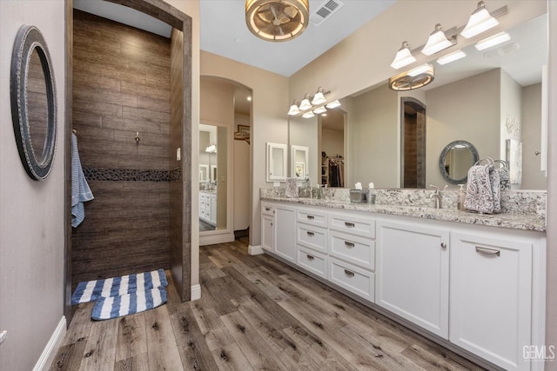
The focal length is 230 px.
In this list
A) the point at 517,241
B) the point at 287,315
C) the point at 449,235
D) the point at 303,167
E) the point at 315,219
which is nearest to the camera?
the point at 517,241

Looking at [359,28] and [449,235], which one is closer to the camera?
[449,235]

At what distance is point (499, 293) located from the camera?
124 centimetres

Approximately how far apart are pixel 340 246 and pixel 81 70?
10.6ft

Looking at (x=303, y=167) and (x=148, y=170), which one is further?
(x=303, y=167)

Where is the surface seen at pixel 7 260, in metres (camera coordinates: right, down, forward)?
(-1.12, 0.31, 0.96)

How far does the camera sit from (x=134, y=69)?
271cm

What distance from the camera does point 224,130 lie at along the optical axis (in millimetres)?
4250

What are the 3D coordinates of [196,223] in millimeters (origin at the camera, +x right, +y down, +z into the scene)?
(-761, 354, 2141)

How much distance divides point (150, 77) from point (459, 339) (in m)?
3.73

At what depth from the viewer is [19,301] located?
105 centimetres

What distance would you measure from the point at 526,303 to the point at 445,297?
0.37 metres

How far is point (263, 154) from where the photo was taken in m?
3.61

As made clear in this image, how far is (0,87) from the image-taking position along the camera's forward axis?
2.94 ft

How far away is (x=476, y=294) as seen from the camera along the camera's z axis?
52.2 inches

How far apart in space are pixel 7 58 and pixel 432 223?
7.67ft

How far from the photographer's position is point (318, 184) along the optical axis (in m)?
3.32

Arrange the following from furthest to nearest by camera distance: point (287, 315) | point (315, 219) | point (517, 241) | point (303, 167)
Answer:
point (303, 167), point (315, 219), point (287, 315), point (517, 241)

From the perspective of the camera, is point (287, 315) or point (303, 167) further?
point (303, 167)

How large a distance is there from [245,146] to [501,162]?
13.0 ft

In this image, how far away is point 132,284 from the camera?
2.40 m

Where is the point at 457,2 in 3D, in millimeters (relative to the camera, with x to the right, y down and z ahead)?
(1448, -1487, 1874)

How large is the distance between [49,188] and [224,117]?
10.2 feet
